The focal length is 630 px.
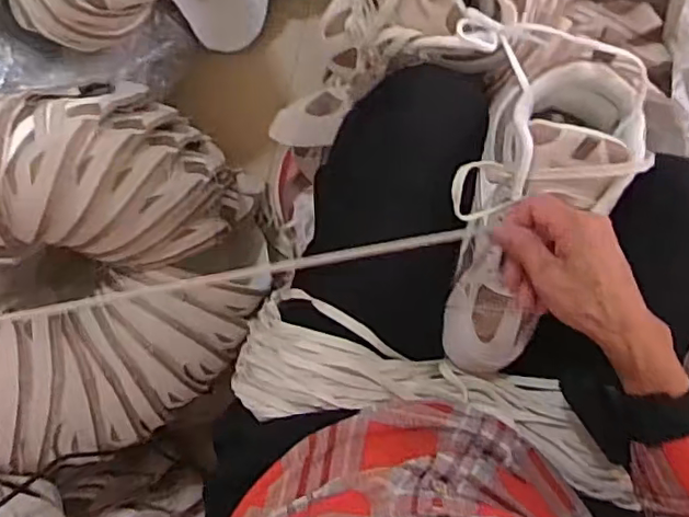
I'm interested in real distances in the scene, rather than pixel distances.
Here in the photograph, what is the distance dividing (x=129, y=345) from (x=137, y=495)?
23.9 centimetres

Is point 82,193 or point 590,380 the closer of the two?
point 590,380

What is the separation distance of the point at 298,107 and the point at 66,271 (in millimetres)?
454

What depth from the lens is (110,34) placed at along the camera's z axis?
707mm

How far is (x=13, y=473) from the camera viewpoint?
609mm

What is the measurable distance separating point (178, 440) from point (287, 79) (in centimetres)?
51.8

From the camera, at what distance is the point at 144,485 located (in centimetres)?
80.1

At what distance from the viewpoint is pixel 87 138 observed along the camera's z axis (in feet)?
1.986

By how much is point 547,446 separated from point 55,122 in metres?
0.525

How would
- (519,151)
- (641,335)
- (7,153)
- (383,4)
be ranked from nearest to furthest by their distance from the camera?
(641,335), (519,151), (383,4), (7,153)

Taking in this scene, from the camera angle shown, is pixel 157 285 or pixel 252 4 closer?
pixel 157 285

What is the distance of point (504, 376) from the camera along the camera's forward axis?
550 mm

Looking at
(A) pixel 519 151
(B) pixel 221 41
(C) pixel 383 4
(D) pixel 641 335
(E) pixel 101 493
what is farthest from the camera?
(B) pixel 221 41

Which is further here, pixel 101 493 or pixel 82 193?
pixel 101 493

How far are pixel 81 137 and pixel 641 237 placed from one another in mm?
541

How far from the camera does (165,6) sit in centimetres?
81.4

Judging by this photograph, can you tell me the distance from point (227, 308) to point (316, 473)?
304 mm

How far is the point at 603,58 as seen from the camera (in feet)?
1.562

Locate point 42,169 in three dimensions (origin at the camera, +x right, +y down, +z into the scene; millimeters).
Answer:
(-281, -83, 587)

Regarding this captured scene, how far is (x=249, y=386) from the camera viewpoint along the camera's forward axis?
53.3 cm

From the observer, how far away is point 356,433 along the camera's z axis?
472 mm

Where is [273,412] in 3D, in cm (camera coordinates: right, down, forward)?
(-5.7, 12.3, 50.5)

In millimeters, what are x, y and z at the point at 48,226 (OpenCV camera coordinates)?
(-284, -31, 607)
